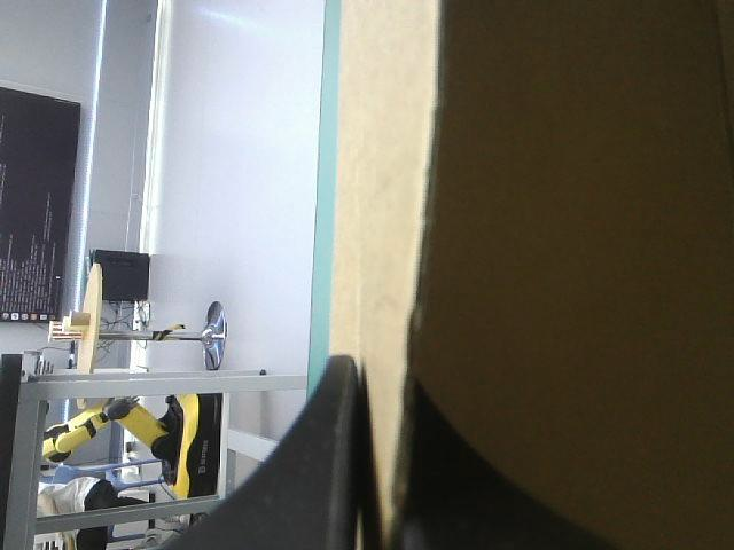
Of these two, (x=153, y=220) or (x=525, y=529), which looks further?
(x=153, y=220)

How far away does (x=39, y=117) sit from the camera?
137.04 inches

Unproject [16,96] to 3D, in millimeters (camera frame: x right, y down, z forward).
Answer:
(-2072, -902, 3437)

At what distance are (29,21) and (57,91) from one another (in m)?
0.454

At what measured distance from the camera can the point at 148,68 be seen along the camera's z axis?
12.785ft

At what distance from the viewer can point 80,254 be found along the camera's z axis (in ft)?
11.446

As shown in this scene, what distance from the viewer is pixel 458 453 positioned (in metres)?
0.079

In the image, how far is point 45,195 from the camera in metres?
3.434

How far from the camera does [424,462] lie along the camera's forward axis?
3.01 inches

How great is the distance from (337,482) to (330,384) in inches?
1.14

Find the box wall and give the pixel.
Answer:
[574,229]

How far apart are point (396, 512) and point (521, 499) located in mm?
15

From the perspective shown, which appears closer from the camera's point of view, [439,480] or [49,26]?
[439,480]

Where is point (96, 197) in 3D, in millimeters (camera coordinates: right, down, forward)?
(-1662, -309, 3580)

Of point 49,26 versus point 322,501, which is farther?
point 49,26

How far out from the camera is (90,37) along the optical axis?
3.700m

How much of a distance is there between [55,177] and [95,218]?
32.9 cm

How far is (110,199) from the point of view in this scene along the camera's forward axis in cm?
362.3
